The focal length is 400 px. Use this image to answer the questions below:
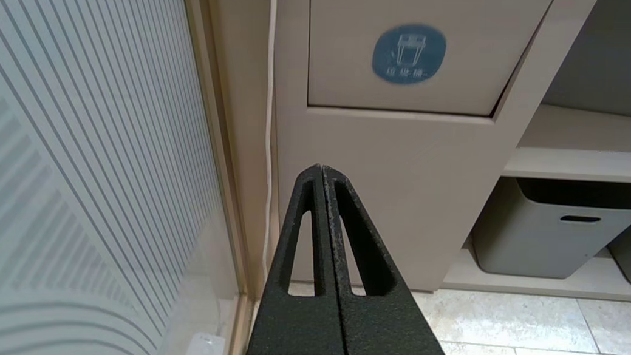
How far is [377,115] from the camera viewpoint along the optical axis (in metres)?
0.665

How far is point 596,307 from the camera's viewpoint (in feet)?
3.471

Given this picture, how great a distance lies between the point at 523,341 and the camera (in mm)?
986

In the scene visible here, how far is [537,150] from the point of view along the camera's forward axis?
80.6 centimetres

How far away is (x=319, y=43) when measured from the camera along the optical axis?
57.8 cm

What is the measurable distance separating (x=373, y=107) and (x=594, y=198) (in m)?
0.620

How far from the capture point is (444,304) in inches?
41.15

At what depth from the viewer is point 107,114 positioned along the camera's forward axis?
28.7 centimetres

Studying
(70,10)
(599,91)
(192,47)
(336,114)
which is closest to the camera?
(70,10)

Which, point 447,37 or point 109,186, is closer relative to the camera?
point 109,186

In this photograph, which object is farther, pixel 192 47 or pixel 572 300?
pixel 572 300

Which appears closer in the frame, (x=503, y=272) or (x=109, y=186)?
(x=109, y=186)

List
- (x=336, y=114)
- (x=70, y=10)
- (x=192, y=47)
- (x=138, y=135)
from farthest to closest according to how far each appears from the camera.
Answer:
(x=336, y=114) → (x=192, y=47) → (x=138, y=135) → (x=70, y=10)

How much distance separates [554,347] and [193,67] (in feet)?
3.401

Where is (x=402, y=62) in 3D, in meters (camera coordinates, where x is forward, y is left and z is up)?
(0.604, -0.127, 0.170)

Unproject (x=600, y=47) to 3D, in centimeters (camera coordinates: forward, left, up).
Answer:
(79.0, -53.4, 24.5)

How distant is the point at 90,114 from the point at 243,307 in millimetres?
744

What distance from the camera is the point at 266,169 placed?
64.7 cm

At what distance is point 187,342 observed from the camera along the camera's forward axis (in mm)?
516

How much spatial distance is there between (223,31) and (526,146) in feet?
2.054

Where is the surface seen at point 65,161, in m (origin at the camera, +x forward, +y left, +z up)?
(0.238, 0.157, 0.011)

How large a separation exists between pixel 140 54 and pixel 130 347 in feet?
0.861

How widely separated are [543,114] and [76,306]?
3.064ft
